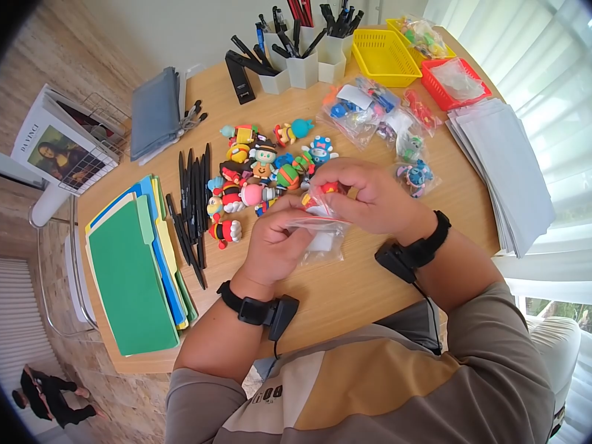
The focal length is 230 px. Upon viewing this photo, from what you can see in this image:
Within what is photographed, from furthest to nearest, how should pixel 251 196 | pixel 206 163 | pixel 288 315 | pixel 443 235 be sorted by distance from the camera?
pixel 206 163 → pixel 251 196 → pixel 288 315 → pixel 443 235

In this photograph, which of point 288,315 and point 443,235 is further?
point 288,315

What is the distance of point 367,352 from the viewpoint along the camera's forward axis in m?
0.273

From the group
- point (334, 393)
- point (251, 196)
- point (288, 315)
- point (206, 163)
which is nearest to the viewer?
point (334, 393)

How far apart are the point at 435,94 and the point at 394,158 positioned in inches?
7.76

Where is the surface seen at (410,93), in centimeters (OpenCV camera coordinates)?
(21.1, -24.2, 33.7)

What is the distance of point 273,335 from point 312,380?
0.091 metres

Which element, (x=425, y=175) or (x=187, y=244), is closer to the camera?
(x=425, y=175)

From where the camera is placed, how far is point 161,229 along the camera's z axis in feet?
1.212

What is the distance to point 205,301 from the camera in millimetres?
355

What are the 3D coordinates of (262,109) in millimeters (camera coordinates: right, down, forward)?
(-67, -216, 397)

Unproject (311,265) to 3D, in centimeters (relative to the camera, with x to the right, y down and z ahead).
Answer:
(2.4, 6.6, 34.0)

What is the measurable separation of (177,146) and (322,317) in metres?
0.425

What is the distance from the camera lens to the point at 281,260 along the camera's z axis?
269 mm

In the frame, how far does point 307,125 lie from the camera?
0.353 m

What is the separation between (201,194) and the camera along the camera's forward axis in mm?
372

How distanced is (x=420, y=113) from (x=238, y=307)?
1.454 feet

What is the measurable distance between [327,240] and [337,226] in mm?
59

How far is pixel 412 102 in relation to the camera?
1.105 feet

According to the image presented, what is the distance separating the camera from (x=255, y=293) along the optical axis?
11.41 inches

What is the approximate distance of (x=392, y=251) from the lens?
0.985 feet

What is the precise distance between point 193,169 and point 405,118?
0.390 meters

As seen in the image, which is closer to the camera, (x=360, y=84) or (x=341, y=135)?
(x=360, y=84)
